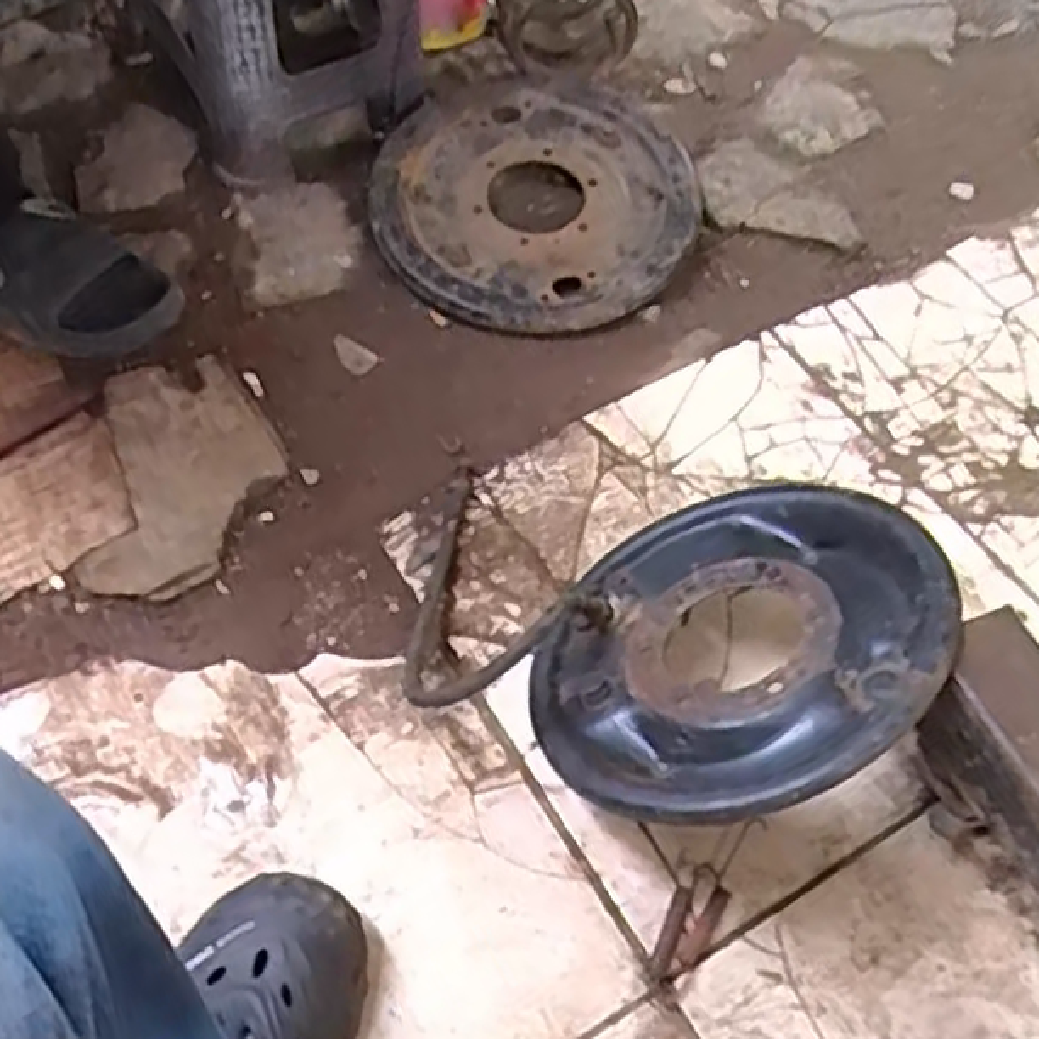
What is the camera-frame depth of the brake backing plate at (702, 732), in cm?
71.8
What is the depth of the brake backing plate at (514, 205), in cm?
105.4
